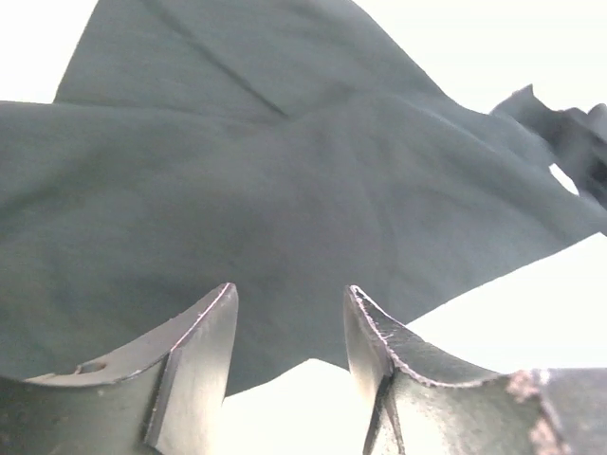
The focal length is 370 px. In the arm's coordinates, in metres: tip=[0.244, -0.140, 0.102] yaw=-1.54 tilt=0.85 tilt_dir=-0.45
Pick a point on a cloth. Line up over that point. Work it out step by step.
Cloth: pixel (260, 146)
Going straight down, the gripper lands at: (225, 254)
Gap right in the image ≈ 0.024 m
Gap up in the image ≈ 0.067 m
Image right, in the arm's axes = (cos(yaw), sin(yaw)) = (cos(-1.54), sin(-1.54)) = (0.031, -1.000)
Image up, in the arm's axes = (-sin(yaw), cos(yaw)) = (1.000, 0.031)
Move = gap right * image right + gap up * image up = 0.024 * (0.031, -1.000) + 0.067 * (1.000, 0.031) = (0.068, -0.022) m
Goal = tip + move = (0.244, -0.140) + (0.068, -0.022) = (0.312, -0.162) m
Distance to move = sqrt(0.068^2 + (-0.022)^2) = 0.071 m
Already lined up (within 0.02 m)? 0.071 >= 0.02, so no
